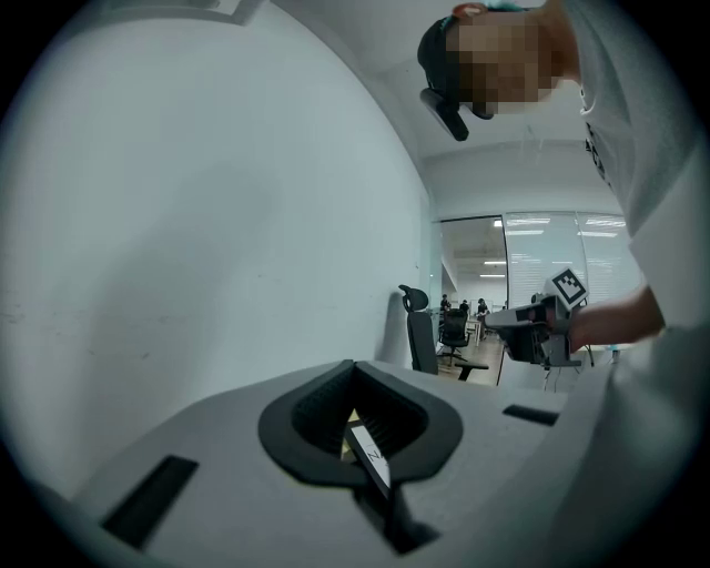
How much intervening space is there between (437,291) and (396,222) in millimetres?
1254

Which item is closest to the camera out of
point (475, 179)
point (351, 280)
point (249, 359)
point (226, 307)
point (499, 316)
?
point (499, 316)

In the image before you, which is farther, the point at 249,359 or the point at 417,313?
the point at 417,313

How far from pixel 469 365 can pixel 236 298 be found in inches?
54.20

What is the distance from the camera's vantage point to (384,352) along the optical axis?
98.4 cm

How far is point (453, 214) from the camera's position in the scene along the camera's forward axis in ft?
7.244

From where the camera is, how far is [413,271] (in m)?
1.393

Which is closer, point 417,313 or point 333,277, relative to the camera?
point 333,277

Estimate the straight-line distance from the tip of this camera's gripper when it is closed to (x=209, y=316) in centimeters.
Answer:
38.5

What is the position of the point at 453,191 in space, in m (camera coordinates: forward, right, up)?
(2.203, 1.533, 1.422)

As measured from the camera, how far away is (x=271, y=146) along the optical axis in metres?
0.392

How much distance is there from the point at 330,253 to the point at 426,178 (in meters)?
2.821

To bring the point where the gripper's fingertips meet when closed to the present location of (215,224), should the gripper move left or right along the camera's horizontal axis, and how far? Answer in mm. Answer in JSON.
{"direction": "left", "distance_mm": 327}

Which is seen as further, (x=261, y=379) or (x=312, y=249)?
(x=312, y=249)

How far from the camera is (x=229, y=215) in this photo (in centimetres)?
33.2

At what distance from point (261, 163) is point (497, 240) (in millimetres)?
3272

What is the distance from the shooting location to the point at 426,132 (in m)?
1.850

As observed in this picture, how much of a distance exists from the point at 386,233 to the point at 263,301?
0.803m

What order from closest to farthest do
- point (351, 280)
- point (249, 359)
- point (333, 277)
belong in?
point (249, 359) → point (333, 277) → point (351, 280)

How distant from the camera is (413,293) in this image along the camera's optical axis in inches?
38.64

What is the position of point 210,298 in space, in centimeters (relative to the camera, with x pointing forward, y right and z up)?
(30.6, -32.3, -3.7)

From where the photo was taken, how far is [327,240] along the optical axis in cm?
60.2

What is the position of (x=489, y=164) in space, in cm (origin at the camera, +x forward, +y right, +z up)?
(183.4, 207.2, 181.1)

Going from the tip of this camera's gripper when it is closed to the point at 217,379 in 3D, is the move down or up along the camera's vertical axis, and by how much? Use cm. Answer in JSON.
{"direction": "down", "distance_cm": 18.0}

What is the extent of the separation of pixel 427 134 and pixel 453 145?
0.460 meters

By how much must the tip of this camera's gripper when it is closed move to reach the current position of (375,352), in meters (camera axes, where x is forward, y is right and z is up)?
(0.788, 0.109, -0.340)

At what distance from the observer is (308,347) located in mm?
534
